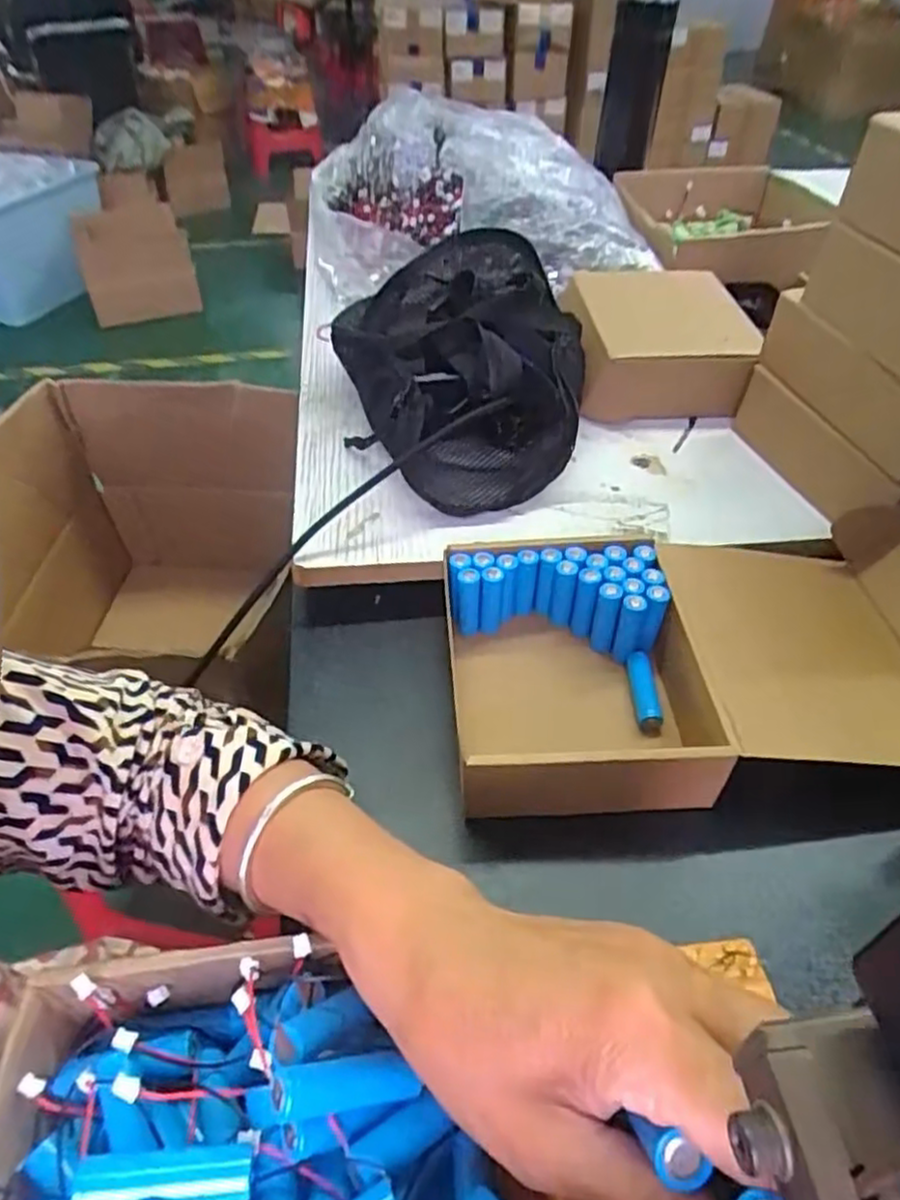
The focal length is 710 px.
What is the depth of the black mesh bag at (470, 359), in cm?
54.1
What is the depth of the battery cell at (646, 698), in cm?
41.1
